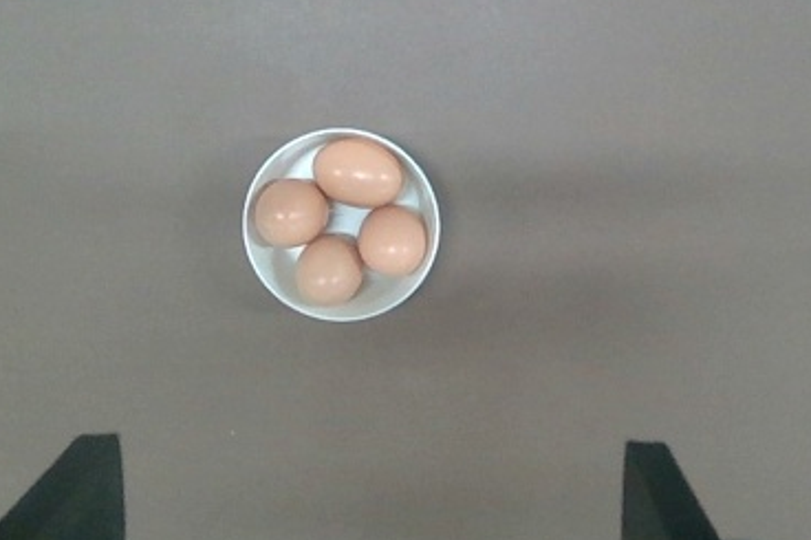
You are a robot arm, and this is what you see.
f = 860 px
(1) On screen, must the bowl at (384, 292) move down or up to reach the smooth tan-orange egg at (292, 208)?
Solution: Up.
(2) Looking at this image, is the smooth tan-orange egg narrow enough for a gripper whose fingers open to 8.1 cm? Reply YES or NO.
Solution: YES.
